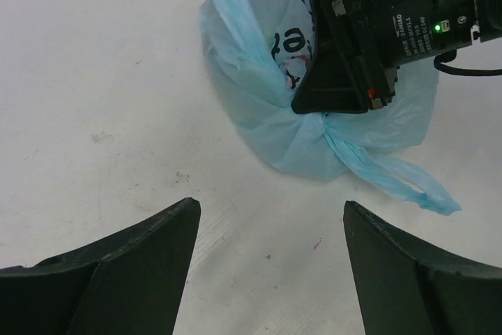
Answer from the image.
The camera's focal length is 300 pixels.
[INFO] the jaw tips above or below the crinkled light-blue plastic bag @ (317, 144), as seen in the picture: below
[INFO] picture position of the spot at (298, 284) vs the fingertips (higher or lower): lower
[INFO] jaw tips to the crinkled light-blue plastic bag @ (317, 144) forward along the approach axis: 13.7 centimetres
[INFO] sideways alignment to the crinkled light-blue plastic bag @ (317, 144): right by 4.2 centimetres
